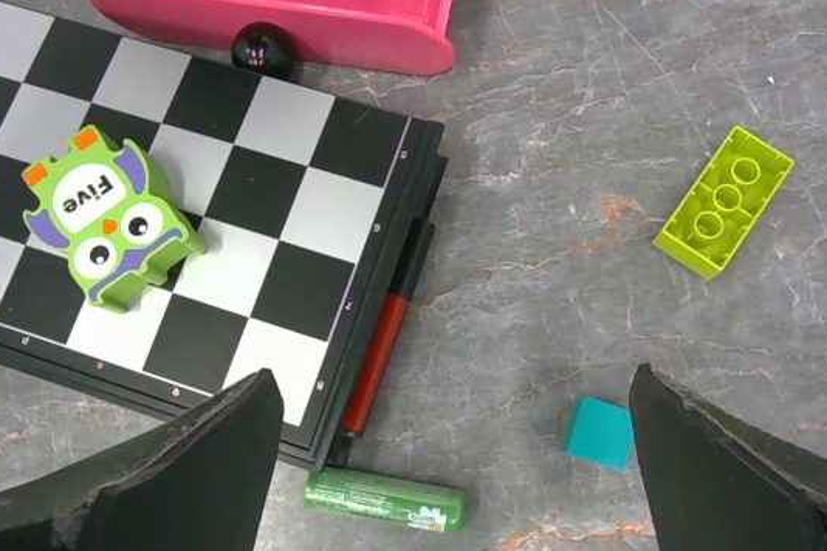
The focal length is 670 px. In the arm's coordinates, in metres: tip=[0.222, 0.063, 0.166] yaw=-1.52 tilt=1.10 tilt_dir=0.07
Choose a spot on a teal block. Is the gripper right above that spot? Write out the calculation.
Teal block: pixel (600, 432)
Going straight down, the gripper lands at: (470, 422)
Gap right in the image ~ 0.055 m
Gap up in the image ~ -0.006 m
Image right, in the arm's axes = (cos(yaw), sin(yaw)) = (cos(-1.52), sin(-1.52)) = (0.051, -0.999)
Image up, in the arm's axes = (-sin(yaw), cos(yaw)) = (0.999, 0.051)
Move = gap right * image right + gap up * image up = 0.055 * (0.051, -0.999) + (-0.006) * (0.999, 0.051) = (-0.003, -0.055) m
Goal = tip + move = (0.222, 0.063) + (-0.003, -0.055) = (0.219, 0.008) m
Length of the move = sqrt((-0.003)**2 + (-0.055)**2) = 0.055 m
Lined up (within 0.02 m)? 0.055 >= 0.02, so no
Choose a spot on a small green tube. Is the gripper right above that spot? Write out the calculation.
Small green tube: pixel (386, 499)
Going straight down, the gripper lands at: (470, 422)
Gap right in the image ~ -0.035 m
Gap up in the image ~ -0.033 m
Image right, in the arm's axes = (cos(yaw), sin(yaw)) = (cos(-1.52), sin(-1.52)) = (0.051, -0.999)
Image up, in the arm's axes = (-sin(yaw), cos(yaw)) = (0.999, 0.051)
Move = gap right * image right + gap up * image up = -0.035 * (0.051, -0.999) + (-0.033) * (0.999, 0.051) = (-0.035, 0.033) m
Goal = tip + move = (0.222, 0.063) + (-0.035, 0.033) = (0.187, 0.096) m
Length of the move = sqrt((-0.035)**2 + 0.033**2) = 0.048 m
Lined up (within 0.02 m)? 0.048 >= 0.02, so no
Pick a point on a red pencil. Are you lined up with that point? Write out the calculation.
Red pencil: pixel (378, 358)
Going straight down, the gripper lands at: (470, 422)
Gap right in the image ~ -0.040 m
Gap up in the image ~ 0.027 m
Image right, in the arm's axes = (cos(yaw), sin(yaw)) = (cos(-1.52), sin(-1.52)) = (0.051, -0.999)
Image up, in the arm's axes = (-sin(yaw), cos(yaw)) = (0.999, 0.051)
Move = gap right * image right + gap up * image up = -0.040 * (0.051, -0.999) + 0.027 * (0.999, 0.051) = (0.025, 0.041) m
Goal = tip + move = (0.222, 0.063) + (0.025, 0.041) = (0.247, 0.104) m
Length of the move = sqrt(0.025**2 + 0.041**2) = 0.048 m
Lined up (within 0.02 m)? 0.048 >= 0.02, so no
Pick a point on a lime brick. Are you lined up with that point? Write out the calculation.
Lime brick: pixel (725, 200)
Going straight down, the gripper lands at: (470, 422)
Gap right in the image ~ 0.119 m
Gap up in the image ~ 0.100 m
Image right, in the arm's axes = (cos(yaw), sin(yaw)) = (cos(-1.52), sin(-1.52)) = (0.051, -0.999)
Image up, in the arm's axes = (-sin(yaw), cos(yaw)) = (0.999, 0.051)
Move = gap right * image right + gap up * image up = 0.119 * (0.051, -0.999) + 0.100 * (0.999, 0.051) = (0.106, -0.114) m
Goal = tip + move = (0.222, 0.063) + (0.106, -0.114) = (0.328, -0.051) m
Length of the move = sqrt(0.106**2 + (-0.114)**2) = 0.156 m
Lined up (within 0.02 m)? 0.156 >= 0.02, so no
